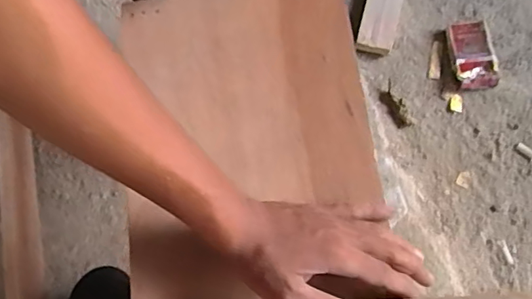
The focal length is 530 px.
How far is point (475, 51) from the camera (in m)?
0.725
